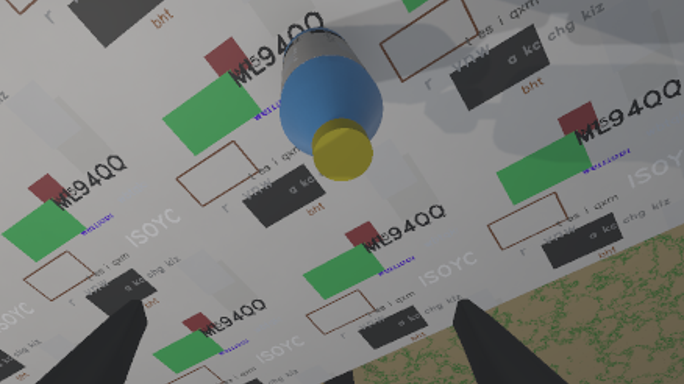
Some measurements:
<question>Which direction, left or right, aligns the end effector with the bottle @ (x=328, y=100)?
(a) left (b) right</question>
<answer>b</answer>
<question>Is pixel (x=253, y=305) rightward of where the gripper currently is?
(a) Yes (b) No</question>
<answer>b</answer>
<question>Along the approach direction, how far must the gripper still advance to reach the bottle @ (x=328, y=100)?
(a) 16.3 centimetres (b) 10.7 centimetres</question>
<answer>b</answer>
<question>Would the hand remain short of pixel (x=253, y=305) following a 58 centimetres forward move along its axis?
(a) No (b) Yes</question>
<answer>a</answer>
